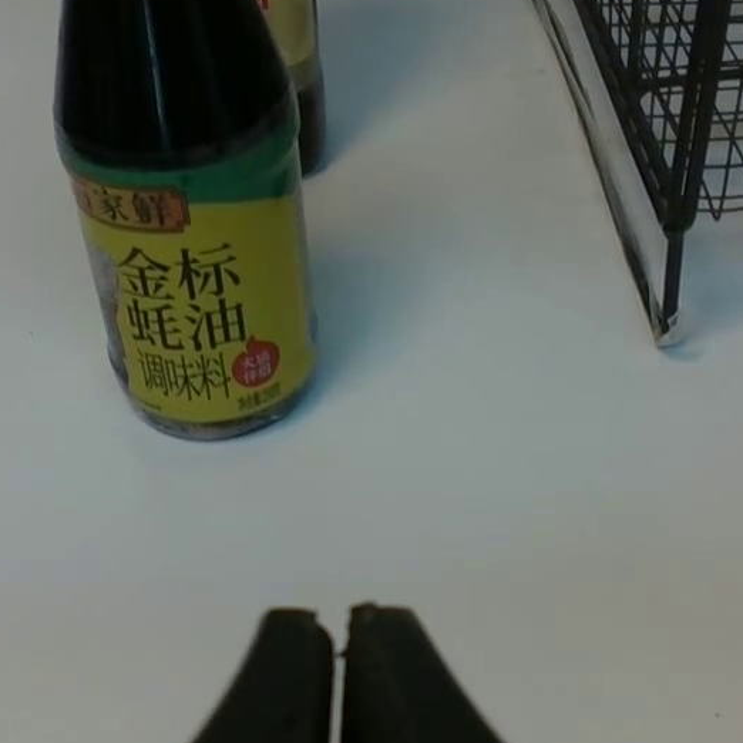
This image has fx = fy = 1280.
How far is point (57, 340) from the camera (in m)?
0.373
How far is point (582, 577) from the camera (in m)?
0.299
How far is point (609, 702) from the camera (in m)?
0.273
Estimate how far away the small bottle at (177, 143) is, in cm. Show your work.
Real size: about 5.4 cm
Edges: (59, 152), (296, 134)
Apparent size = sqrt((296 - 59)^2 + (152 - 134)^2) = 238 px
Distance from the camera = focal length * real size / apparent size = 1280 * 5.4 / 238 = 29.0 cm
